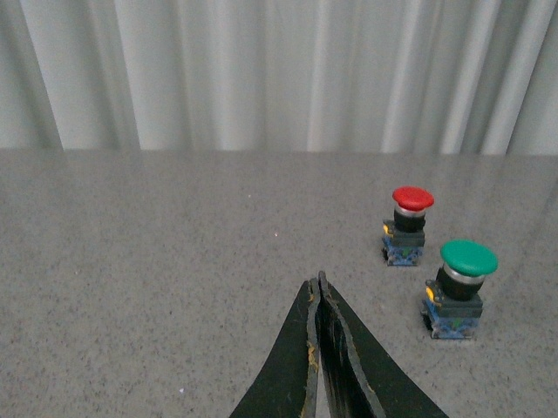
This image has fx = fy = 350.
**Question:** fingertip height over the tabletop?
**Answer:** 151 mm

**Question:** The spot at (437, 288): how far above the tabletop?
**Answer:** 42 mm

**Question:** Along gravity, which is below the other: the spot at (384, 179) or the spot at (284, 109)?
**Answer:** The spot at (384, 179)

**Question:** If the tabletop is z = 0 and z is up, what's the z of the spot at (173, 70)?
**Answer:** 143 mm

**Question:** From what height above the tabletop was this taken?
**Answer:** 220 mm

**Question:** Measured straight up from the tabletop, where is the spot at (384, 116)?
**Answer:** 68 mm

